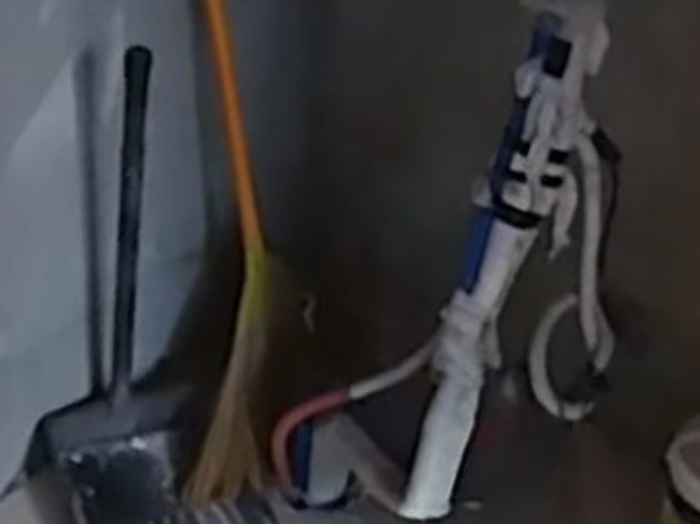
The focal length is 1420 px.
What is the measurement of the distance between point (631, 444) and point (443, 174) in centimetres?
41.5

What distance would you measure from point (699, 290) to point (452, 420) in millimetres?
338

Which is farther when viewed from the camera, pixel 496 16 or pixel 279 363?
pixel 279 363

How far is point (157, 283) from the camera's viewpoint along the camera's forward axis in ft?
6.272

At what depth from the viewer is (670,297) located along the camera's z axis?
174.8 centimetres

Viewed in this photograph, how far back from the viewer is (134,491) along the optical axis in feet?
6.071

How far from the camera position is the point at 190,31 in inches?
69.26

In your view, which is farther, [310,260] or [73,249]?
[310,260]

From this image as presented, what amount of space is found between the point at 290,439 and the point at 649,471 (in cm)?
45.5

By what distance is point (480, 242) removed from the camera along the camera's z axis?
5.224 feet

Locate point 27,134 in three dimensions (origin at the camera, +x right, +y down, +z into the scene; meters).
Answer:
(-0.373, -0.148, 1.630)

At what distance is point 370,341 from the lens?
6.429ft

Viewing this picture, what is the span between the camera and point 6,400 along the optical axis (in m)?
1.748

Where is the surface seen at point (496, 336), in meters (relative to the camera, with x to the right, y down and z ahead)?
(0.174, 0.089, 1.708)

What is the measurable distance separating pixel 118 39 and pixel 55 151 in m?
0.156

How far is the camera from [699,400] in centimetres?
174.3

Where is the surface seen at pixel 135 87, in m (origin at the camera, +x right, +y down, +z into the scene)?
(-0.247, -0.201, 1.631)

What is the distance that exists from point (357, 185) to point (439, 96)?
170 millimetres

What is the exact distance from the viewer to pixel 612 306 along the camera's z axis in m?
1.776

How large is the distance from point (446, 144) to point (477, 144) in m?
0.040

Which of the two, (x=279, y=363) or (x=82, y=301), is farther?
(x=279, y=363)
